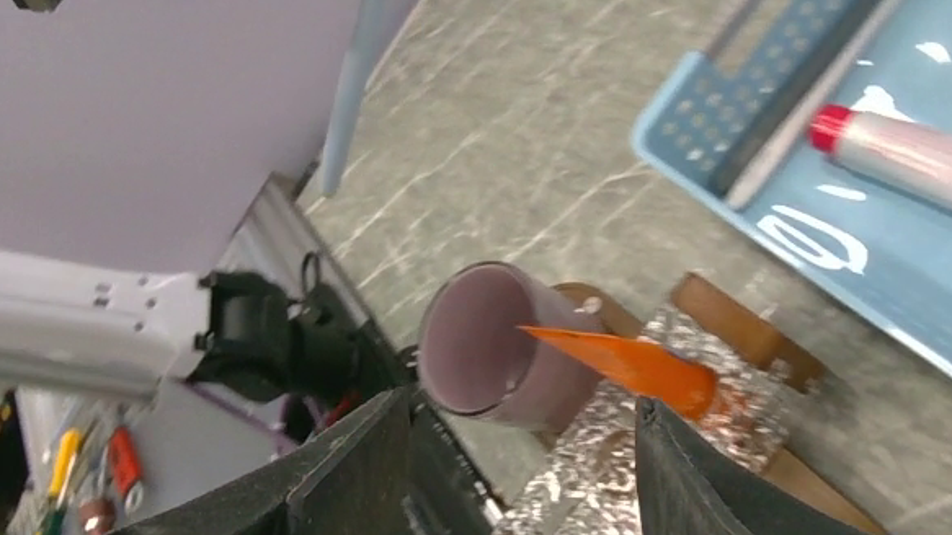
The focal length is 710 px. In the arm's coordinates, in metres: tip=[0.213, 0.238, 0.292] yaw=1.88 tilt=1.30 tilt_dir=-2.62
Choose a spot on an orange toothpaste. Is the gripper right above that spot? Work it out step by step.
Orange toothpaste: pixel (626, 359)
Going straight down, the gripper lands at: (862, 511)
Offset right in the picture ≈ -0.043 m
Offset up in the picture ≈ 0.049 m
Picture right, in the arm's axes = (cos(yaw), sin(yaw)) = (cos(1.88), sin(1.88)) = (-0.304, 0.953)
Picture up, in the arm's axes = (-sin(yaw), cos(yaw)) = (-0.953, -0.304)
Move = offset right · picture right + offset up · picture up = -0.043 · (-0.304, 0.953) + 0.049 · (-0.953, -0.304) = (-0.034, -0.056) m
New position = tip + move = (0.213, 0.238) + (-0.034, -0.056) = (0.179, 0.182) m
Distance to move = √((-0.034)² + (-0.056)²) = 0.066 m
Lined up (within 0.02 m)? 0.066 ≥ 0.02, so no
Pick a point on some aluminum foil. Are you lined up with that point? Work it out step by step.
Aluminum foil: pixel (596, 472)
Going straight down, the gripper lands at: (862, 511)
Offset right in the picture ≈ -0.105 m
Offset up in the picture ≈ 0.019 m
Picture right, in the arm's axes = (cos(yaw), sin(yaw)) = (cos(1.88), sin(1.88)) = (-0.304, 0.953)
Picture up, in the arm's axes = (-sin(yaw), cos(yaw)) = (-0.953, -0.304)
Move = offset right · picture right + offset up · picture up = -0.105 · (-0.304, 0.953) + 0.019 · (-0.953, -0.304) = (0.014, -0.106) m
New position = tip + move = (0.213, 0.238) + (0.014, -0.106) = (0.227, 0.132) m
Distance to move = √(0.014² + (-0.106)²) = 0.107 m
Lined up (within 0.02 m)? 0.107 ≥ 0.02, so no
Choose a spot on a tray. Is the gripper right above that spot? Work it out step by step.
Tray: pixel (730, 322)
Going straight down, the gripper lands at: (862, 511)
Offset right in the picture ≈ -0.022 m
Offset up in the picture ≈ 0.078 m
Picture right, in the arm's axes = (cos(yaw), sin(yaw)) = (cos(1.88), sin(1.88)) = (-0.304, 0.953)
Picture up, in the arm's axes = (-sin(yaw), cos(yaw)) = (-0.953, -0.304)
Move = offset right · picture right + offset up · picture up = -0.022 · (-0.304, 0.953) + 0.078 · (-0.953, -0.304) = (-0.068, -0.045) m
New position = tip + move = (0.213, 0.238) + (-0.068, -0.045) = (0.145, 0.193) m
Distance to move = √((-0.068)² + (-0.045)²) = 0.082 m
Lined up (within 0.02 m)? 0.082 ≥ 0.02, so no
